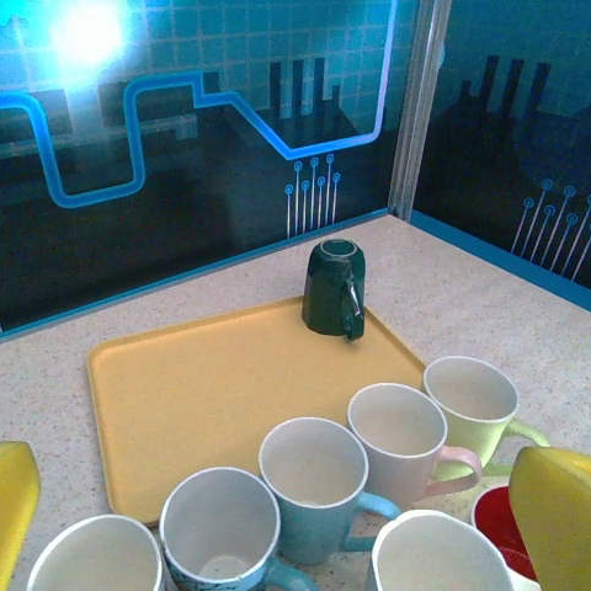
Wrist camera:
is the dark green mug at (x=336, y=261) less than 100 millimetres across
Yes
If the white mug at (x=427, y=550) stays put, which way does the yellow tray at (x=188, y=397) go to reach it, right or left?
Right
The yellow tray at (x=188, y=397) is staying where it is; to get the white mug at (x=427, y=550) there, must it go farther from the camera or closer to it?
Farther
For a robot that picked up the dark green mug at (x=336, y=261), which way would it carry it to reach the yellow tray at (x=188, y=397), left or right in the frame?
Left
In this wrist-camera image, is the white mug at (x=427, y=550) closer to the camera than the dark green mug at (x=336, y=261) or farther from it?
Closer
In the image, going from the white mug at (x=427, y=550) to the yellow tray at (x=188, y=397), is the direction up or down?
Up
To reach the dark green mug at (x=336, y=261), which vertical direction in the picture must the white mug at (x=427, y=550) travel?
Up
